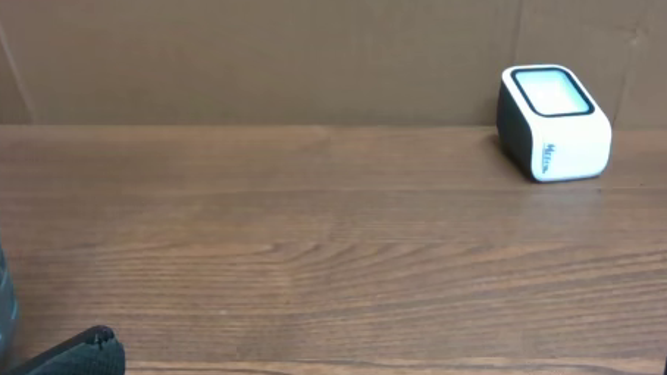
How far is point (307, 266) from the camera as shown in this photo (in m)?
0.382

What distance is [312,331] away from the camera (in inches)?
12.76

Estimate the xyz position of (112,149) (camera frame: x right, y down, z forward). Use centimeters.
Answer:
(-25.9, -4.5, 58.9)

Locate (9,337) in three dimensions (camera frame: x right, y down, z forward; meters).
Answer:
(-0.189, 0.088, 0.298)

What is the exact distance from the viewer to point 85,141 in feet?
1.996

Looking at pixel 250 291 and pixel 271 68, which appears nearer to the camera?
pixel 250 291

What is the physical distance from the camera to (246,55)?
622 mm

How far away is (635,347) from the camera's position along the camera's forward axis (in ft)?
0.962

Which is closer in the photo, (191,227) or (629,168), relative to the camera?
(191,227)

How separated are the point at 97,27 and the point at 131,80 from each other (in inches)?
2.92

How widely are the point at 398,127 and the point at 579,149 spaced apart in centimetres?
22.6

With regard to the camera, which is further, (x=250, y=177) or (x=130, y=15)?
(x=130, y=15)

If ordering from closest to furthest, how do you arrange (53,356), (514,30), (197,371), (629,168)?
(53,356), (197,371), (629,168), (514,30)

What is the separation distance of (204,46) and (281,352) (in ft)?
1.457

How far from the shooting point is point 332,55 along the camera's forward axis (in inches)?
23.77

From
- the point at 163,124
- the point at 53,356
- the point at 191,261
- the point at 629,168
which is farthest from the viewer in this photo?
the point at 163,124

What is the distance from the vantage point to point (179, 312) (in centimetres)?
34.7

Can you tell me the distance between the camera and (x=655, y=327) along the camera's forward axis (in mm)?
306

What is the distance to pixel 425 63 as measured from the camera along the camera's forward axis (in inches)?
23.32

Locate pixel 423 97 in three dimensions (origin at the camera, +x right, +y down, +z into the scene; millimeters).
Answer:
(119, -117, 614)

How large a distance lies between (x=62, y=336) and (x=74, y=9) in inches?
18.16

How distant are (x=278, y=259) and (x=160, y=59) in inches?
15.06

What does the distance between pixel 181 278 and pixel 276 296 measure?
7.9cm
